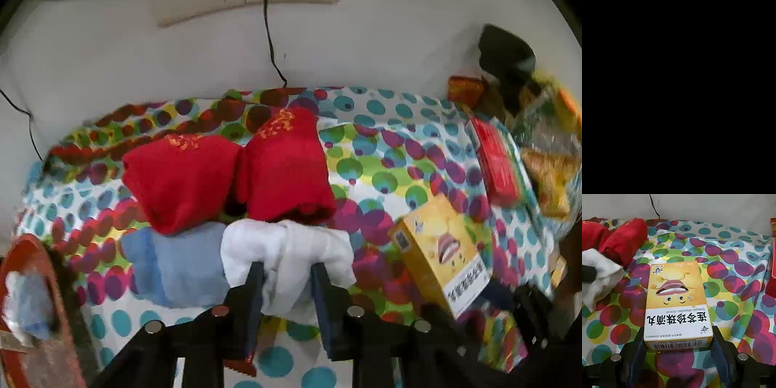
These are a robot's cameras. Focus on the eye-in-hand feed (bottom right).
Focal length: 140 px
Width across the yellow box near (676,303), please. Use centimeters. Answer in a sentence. The real-world width of the yellow box near (676,303) is close to 4.9 cm.
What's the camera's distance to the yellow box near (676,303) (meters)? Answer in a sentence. The camera is separated from the yellow box near (676,303) by 0.113 m.
